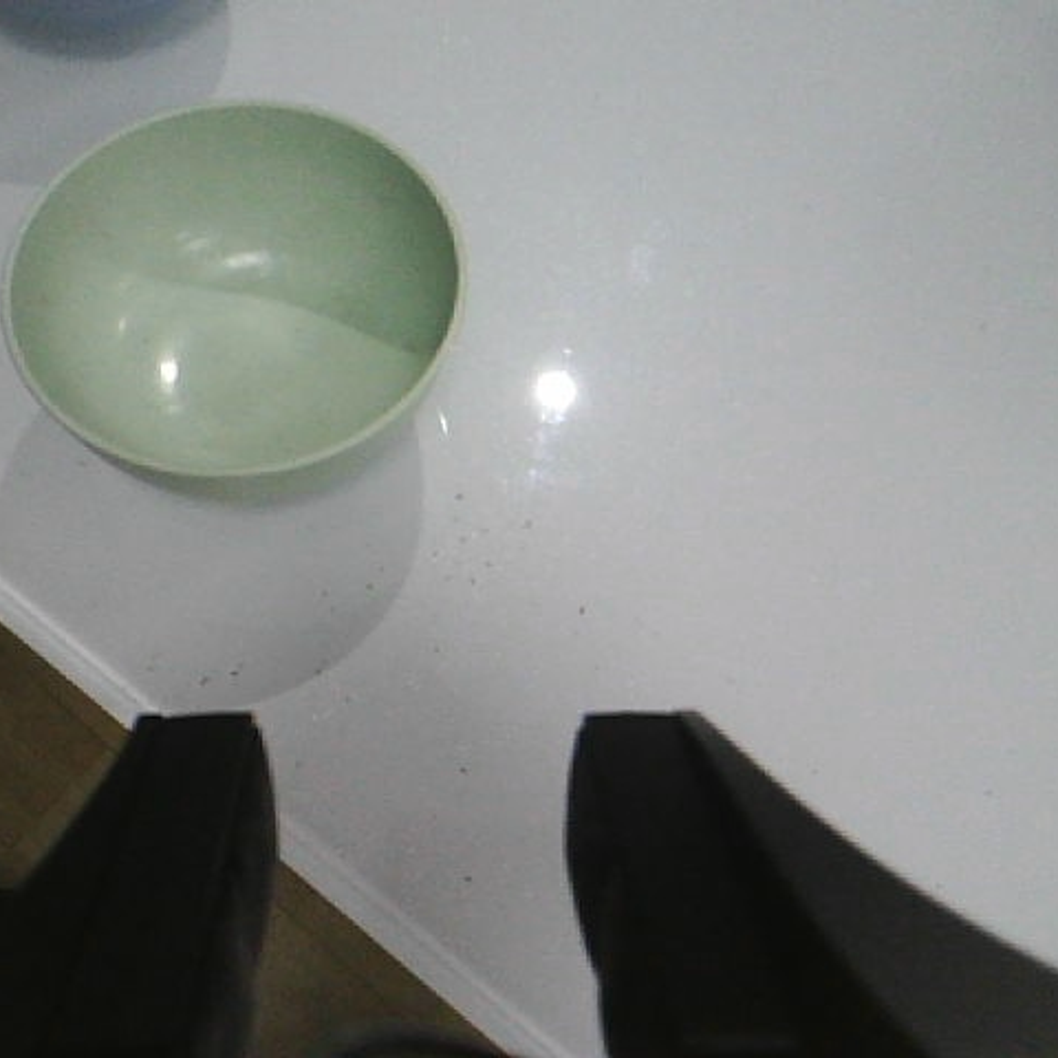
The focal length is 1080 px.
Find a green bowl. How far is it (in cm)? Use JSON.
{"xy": [232, 285], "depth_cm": 36.3}
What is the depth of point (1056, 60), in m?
0.446
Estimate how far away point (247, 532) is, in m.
0.344
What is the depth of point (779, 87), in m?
0.437
